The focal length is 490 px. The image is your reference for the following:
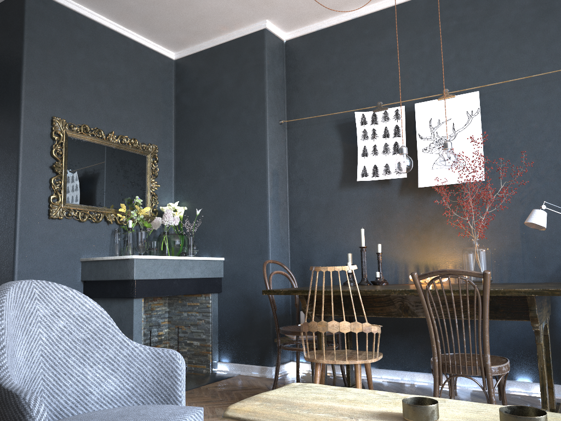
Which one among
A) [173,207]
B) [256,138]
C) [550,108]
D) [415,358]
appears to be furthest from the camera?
[173,207]

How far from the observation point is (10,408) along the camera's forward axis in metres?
1.03

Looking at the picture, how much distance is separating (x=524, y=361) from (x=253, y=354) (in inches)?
79.1

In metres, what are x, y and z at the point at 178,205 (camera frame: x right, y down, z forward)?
(-0.97, -0.12, 4.62)

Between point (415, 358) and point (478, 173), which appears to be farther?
point (415, 358)

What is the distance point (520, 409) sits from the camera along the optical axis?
827mm

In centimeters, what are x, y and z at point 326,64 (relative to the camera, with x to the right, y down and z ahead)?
(40, -133, 421)

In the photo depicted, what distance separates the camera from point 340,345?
130 inches

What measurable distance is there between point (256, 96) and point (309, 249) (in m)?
1.40

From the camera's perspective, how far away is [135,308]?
11.4 feet

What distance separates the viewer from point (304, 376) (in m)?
3.87

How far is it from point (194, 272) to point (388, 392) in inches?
119

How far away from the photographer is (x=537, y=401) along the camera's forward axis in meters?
2.99

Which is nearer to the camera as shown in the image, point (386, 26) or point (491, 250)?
point (491, 250)

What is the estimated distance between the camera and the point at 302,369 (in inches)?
160

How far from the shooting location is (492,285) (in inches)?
104

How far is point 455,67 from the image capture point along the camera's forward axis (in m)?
3.61

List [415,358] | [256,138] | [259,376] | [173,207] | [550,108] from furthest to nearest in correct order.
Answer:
[173,207]
[256,138]
[259,376]
[415,358]
[550,108]

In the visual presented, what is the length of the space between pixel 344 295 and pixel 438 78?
2.02 metres

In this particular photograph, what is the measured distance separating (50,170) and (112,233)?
2.34 ft

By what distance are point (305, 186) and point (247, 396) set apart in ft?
5.94

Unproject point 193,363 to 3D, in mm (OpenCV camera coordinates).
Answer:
(-751, 1253, 4202)

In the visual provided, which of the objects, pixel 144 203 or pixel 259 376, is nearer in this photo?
pixel 259 376
